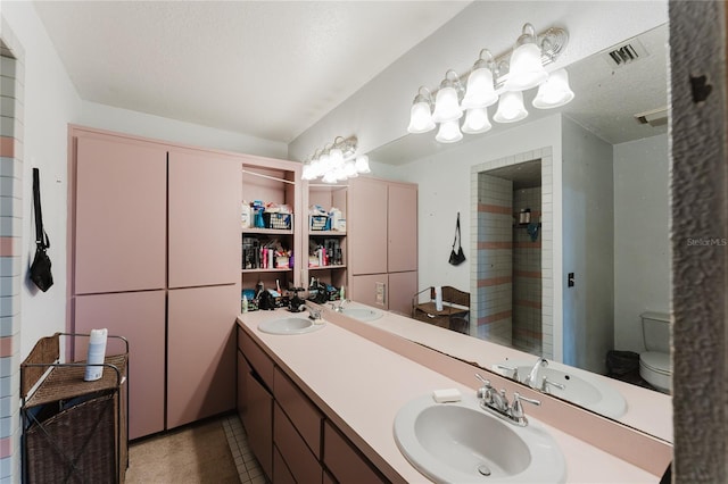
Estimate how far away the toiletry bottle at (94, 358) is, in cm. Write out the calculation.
Edges: (99, 328), (92, 381)
True size ≈ 26.5 cm
Apparent size = √((99 - 92)² + (381 - 328)²) = 53 px
Focal length ≈ 290 px
Distance = focal length × true size / apparent size = 290 × 26.5 / 53 = 145.0 cm
